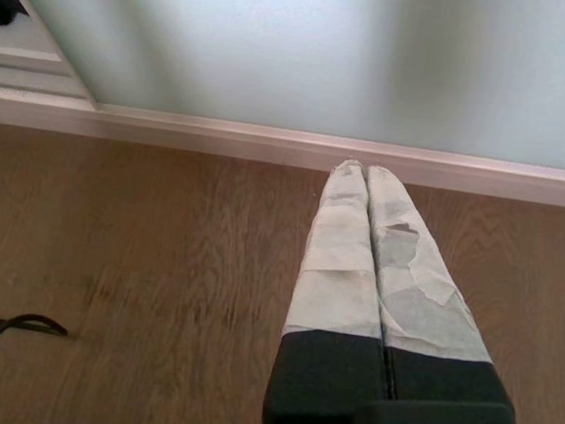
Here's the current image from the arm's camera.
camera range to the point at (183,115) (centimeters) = 78.5
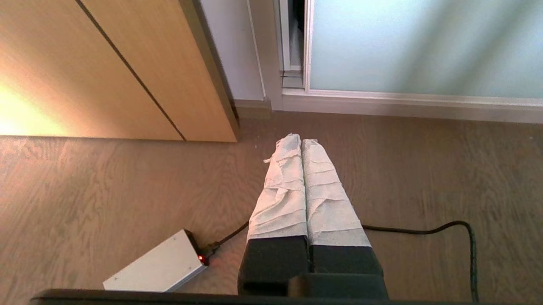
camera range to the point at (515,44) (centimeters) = 59.2
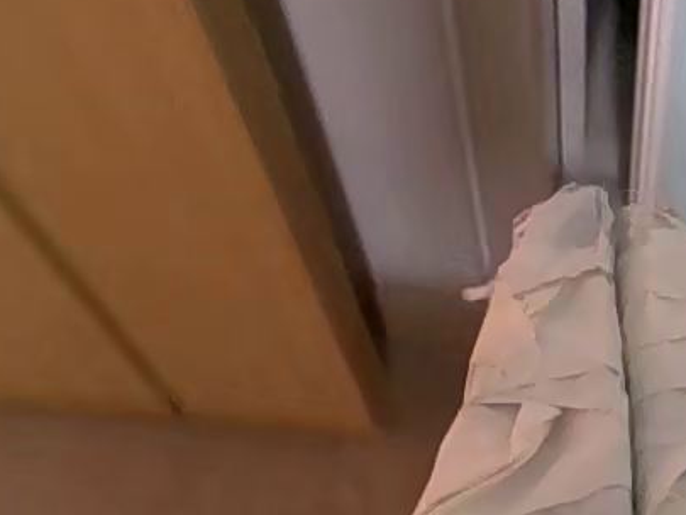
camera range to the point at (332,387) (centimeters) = 80.0
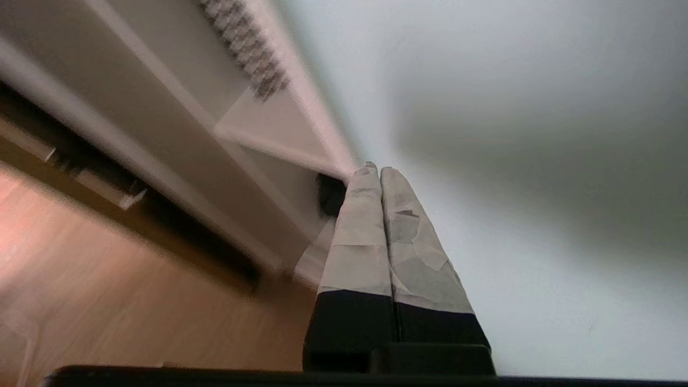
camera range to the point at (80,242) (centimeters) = 142.1
